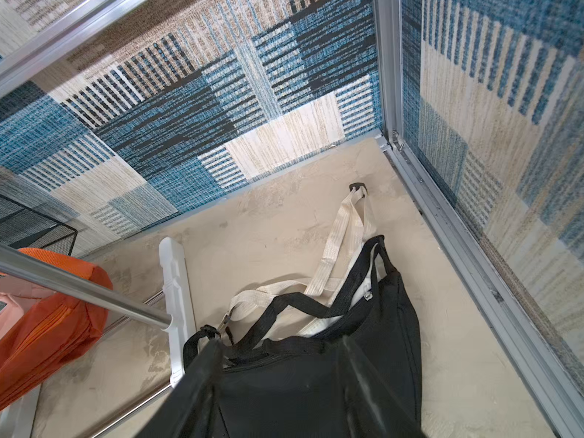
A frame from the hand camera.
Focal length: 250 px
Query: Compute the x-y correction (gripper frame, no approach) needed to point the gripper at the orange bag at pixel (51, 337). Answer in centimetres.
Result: The gripper should go 29.3cm left and 18.4cm down.
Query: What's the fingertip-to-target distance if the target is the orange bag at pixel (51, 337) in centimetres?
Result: Around 37.9cm, I'd say.
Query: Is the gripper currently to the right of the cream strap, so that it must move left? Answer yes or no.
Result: Yes
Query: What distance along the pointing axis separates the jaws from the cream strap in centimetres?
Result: About 26.1cm, forward only.
